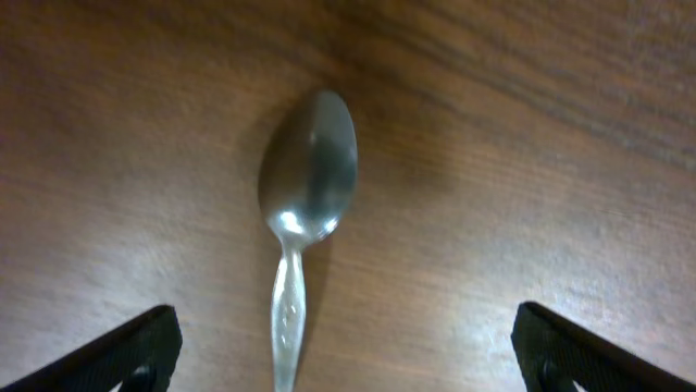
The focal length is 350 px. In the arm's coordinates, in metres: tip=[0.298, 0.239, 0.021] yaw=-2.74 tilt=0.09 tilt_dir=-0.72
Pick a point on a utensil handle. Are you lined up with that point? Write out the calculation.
Utensil handle: at (288, 305)
Where the gripper would land: (350, 259)
Gap right in the picture ≈ -0.021 m
Gap up in the picture ≈ -0.013 m
Picture right, in the arm's axes = (cos(yaw), sin(yaw)) = (cos(-2.74), sin(-2.74)) = (-0.920, -0.391)
Picture up, in the arm's axes = (-sin(yaw), cos(yaw)) = (0.391, -0.920)
Move = gap right · picture right + gap up · picture up = -0.021 · (-0.920, -0.391) + (-0.013) · (0.391, -0.920) = (0.014, 0.020) m
Goal = tip + move = (0.298, 0.239) + (0.014, 0.020) = (0.312, 0.259) m
Length of the move = √(0.014² + 0.020²) = 0.024 m
Lined up (within 0.02 m)? 0.024 ≥ 0.02, so no
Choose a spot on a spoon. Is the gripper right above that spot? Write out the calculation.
Spoon: at (308, 174)
Where the gripper would land: (350, 259)
Gap right in the picture ≈ -0.012 m
Gap up in the picture ≈ 0.036 m
Picture right, in the arm's axes = (cos(yaw), sin(yaw)) = (cos(-2.74), sin(-2.74)) = (-0.920, -0.391)
Picture up, in the arm's axes = (-sin(yaw), cos(yaw)) = (0.391, -0.920)
Move = gap right · picture right + gap up · picture up = -0.012 · (-0.920, -0.391) + 0.036 · (0.391, -0.920) = (0.025, -0.028) m
Goal = tip + move = (0.298, 0.239) + (0.025, -0.028) = (0.323, 0.211) m
Length of the move = √(0.025² + (-0.028)²) = 0.038 m
Lined up (within 0.02 m)? 0.038 ≥ 0.02, so no
